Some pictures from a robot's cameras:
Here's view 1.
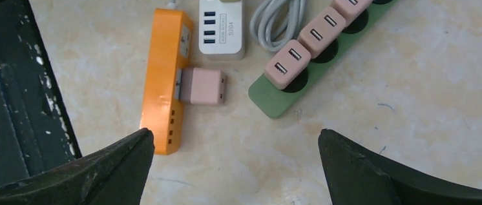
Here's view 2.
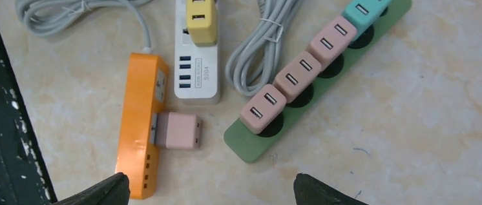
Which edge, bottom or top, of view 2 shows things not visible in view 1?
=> top
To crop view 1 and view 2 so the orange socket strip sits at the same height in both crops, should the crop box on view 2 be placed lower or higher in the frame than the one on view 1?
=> lower
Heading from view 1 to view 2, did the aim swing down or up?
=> up
